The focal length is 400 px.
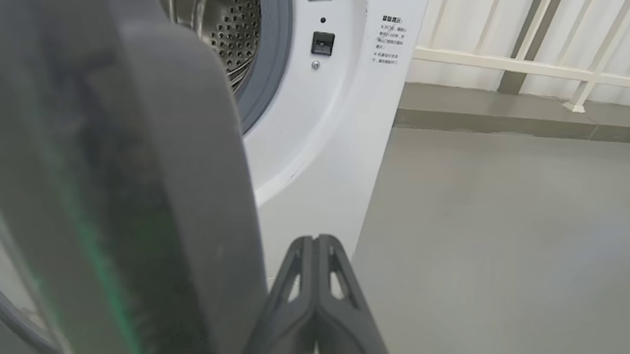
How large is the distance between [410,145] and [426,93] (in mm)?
319

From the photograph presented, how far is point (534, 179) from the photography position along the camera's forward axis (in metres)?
1.154

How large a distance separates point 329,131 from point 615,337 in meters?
0.697

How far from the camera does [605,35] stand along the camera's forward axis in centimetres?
132.3

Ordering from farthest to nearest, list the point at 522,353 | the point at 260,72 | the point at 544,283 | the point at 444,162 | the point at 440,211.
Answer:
the point at 444,162
the point at 440,211
the point at 544,283
the point at 522,353
the point at 260,72

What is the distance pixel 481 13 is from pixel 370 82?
1.106 meters

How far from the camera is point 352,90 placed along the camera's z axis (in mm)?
401

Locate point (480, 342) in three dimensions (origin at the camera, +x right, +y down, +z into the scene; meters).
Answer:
(0.275, 0.277, 0.661)

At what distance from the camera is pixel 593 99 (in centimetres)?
151.3

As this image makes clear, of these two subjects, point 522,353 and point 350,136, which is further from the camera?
point 522,353

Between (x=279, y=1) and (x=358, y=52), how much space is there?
0.282 ft

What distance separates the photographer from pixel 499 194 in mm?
1052

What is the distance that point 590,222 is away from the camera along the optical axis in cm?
100.6

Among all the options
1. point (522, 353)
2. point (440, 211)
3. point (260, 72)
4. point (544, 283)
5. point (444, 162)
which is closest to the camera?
point (260, 72)

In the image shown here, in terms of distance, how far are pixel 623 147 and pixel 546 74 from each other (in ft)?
1.374

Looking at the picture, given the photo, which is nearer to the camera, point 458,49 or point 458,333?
point 458,333

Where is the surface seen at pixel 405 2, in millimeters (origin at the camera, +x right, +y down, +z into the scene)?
(82, -157, 360)

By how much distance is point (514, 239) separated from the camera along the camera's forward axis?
90.4 centimetres

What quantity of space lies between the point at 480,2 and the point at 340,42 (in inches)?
43.55

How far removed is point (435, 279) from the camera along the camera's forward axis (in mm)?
764

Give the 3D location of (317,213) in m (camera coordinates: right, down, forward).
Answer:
(0.003, 0.046, 0.492)

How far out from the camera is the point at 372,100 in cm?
41.3

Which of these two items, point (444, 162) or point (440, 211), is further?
point (444, 162)
